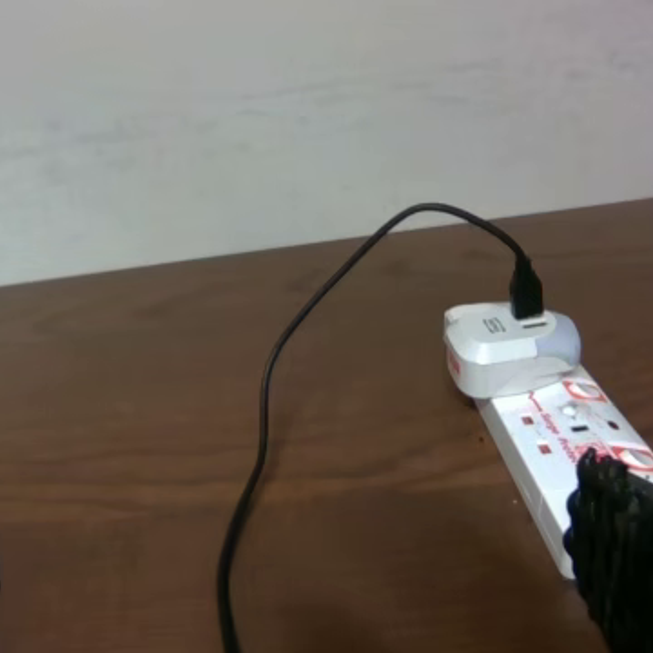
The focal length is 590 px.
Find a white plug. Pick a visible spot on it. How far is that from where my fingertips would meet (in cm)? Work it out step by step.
Where the fingertips would meet: pixel (258, 540), depth ≈ 9.5 cm
White plug: pixel (512, 354), depth ≈ 32.0 cm
Ahead = object depth − fingertip depth = 32.0 − 9.5 = 22.5 cm
Right of the fingertips ≈ 13.8 cm
Down from the fingertips ≈ -1.8 cm
Distance = √(ahead² + right² + down²) = √(22.5² + 13.8² + (-1.8)²) = 26.5 cm
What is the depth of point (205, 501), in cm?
33.5
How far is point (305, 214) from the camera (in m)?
0.603
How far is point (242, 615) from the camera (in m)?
0.271
